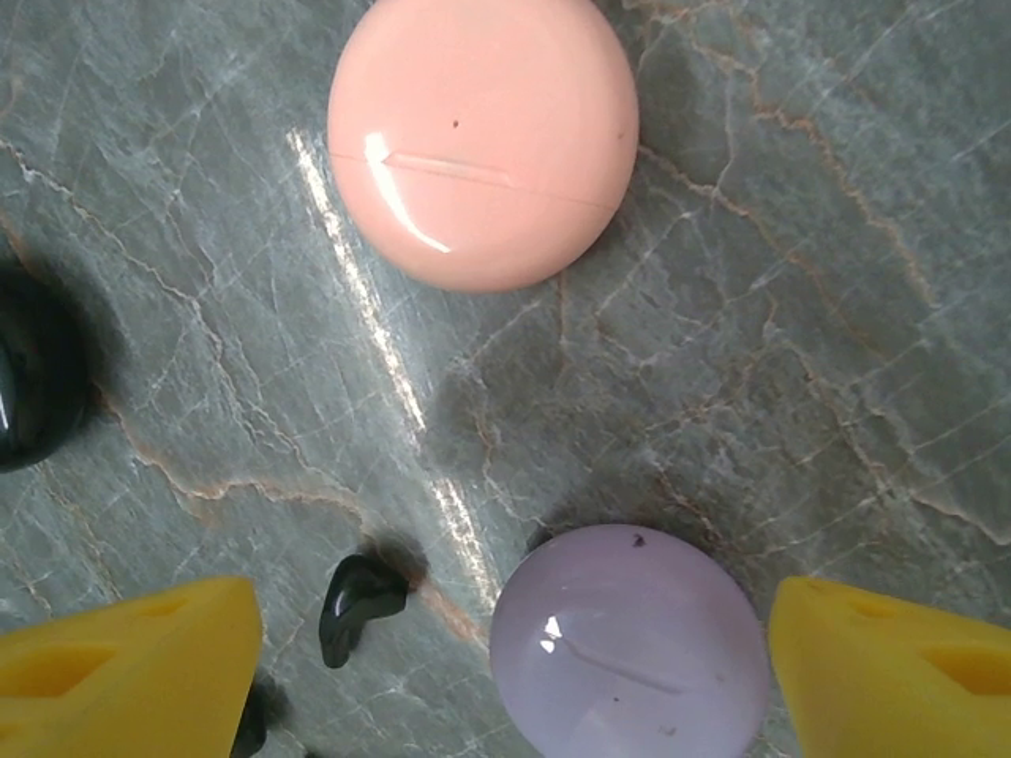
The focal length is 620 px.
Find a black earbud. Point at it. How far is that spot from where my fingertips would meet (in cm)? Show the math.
Where the fingertips would meet: at (514, 606), depth ≈ 9.3 cm
Black earbud: at (360, 605), depth ≈ 12.7 cm
Ahead = object depth - fingertip depth = 12.7 - 9.3 = 3.4 cm
Right of the fingertips ≈ -3.2 cm
Down from the fingertips ≈ 1.3 cm
Total distance = √(ahead² + right² + down²) = √(3.4² + (-3.2)² + 1.3²) = 4.8 cm
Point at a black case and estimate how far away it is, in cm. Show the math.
Location: (32, 371)
Opposite edges: (44, 286), (44, 458)
Size in pixels = 458 - 286 = 172 px
Real size ≈ 3.9 cm
Distance = focal length × real size / size in pixels = 620 × 3.9 / 172 = 14.1 cm
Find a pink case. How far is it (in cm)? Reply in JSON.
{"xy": [482, 139], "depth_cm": 9.1}
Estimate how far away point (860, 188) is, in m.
0.095
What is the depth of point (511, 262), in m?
0.096
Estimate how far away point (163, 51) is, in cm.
12.1
